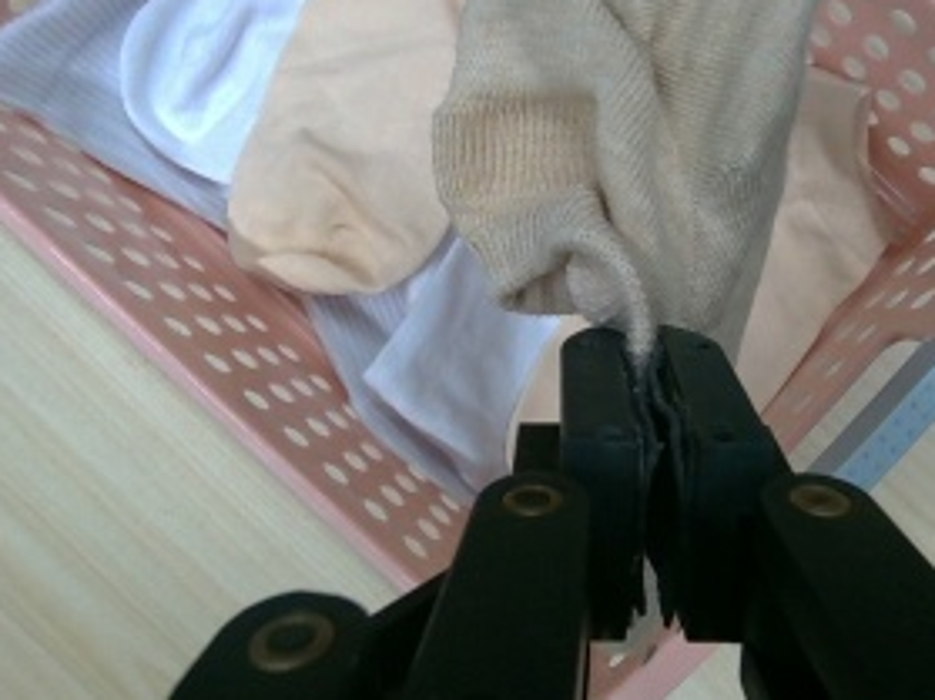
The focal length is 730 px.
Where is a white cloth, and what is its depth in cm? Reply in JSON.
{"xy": [209, 31], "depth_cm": 26.0}
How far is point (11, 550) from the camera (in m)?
0.274
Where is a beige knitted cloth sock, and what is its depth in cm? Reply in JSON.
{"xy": [614, 115], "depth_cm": 11.1}
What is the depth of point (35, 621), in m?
0.274
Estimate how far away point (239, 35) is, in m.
0.263
